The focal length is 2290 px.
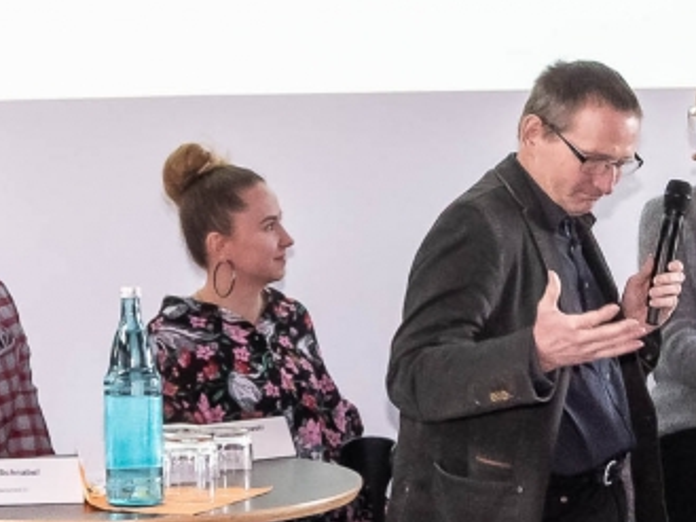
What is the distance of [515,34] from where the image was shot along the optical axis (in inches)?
184

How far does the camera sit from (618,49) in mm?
4754

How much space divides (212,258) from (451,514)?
3.53 feet

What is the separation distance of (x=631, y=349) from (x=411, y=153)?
189 cm

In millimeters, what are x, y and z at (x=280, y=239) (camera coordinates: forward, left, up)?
(4007, 119, 36)

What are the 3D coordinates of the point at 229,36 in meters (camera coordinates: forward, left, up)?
(4.39, 0.23, 0.43)

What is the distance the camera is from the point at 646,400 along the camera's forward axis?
326cm

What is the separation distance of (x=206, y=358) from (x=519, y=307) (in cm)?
93

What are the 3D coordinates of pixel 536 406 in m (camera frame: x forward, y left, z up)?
(2.99, -0.25, -0.19)

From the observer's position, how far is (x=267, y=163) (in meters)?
4.50

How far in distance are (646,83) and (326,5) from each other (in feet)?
2.42

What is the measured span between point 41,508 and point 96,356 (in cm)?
169

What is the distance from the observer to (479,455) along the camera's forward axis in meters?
3.01

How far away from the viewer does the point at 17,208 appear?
169 inches

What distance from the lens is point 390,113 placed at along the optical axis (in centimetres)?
461

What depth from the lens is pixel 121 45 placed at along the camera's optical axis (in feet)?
14.1

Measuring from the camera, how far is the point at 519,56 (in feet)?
15.3

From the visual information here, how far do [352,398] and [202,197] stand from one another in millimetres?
772
